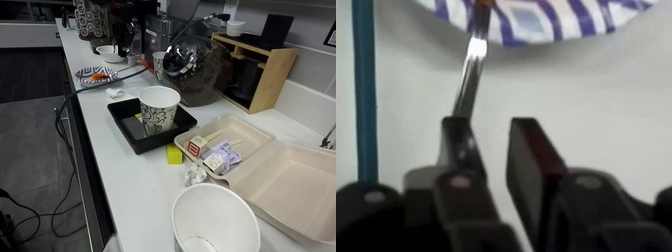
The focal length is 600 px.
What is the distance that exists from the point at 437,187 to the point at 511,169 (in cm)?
5.1

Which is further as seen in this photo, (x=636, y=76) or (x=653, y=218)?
(x=636, y=76)

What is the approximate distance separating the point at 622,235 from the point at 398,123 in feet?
0.57

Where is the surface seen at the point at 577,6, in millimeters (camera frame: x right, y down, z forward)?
(27, -45, 232)

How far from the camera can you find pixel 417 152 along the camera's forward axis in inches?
10.85

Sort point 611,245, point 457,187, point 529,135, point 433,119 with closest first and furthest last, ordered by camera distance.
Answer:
point 611,245 < point 457,187 < point 529,135 < point 433,119

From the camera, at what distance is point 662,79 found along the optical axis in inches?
11.62

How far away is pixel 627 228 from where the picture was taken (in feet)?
0.37

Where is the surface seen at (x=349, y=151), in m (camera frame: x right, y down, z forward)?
(-0.070, 0.012, 0.266)

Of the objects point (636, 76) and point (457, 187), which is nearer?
point (457, 187)

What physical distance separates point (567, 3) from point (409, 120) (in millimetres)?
87

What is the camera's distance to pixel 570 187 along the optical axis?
13.2cm

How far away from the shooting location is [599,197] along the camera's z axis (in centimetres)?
12.9

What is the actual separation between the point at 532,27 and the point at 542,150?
3.46 inches

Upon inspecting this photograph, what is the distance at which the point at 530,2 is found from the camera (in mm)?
233

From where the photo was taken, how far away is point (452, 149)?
14.9 cm

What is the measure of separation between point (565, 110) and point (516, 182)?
0.13 meters

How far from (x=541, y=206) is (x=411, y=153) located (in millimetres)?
141

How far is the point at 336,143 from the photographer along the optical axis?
263 mm

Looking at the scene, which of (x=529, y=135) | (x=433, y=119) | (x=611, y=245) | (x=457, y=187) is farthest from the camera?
(x=433, y=119)

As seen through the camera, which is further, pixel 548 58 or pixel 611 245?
pixel 548 58

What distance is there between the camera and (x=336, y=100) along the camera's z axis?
0.842 ft

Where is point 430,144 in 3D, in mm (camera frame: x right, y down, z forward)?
(-34, 9, 276)
